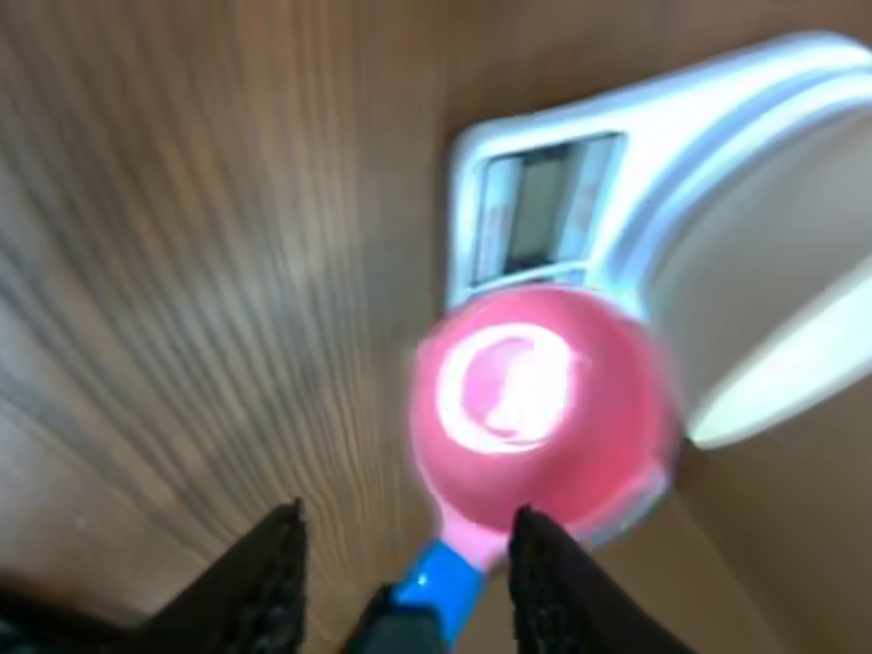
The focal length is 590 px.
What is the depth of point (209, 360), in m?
0.24
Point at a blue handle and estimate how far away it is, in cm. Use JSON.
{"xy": [440, 587], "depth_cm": 16.1}
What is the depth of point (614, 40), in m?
0.20
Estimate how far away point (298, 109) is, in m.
0.17
